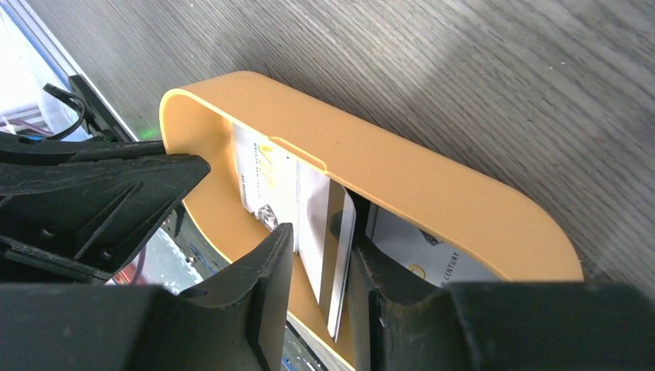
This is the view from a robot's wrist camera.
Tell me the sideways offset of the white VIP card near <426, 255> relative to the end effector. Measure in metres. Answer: 0.046 metres right
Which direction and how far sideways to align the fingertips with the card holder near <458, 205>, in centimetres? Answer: 4.2 centimetres right
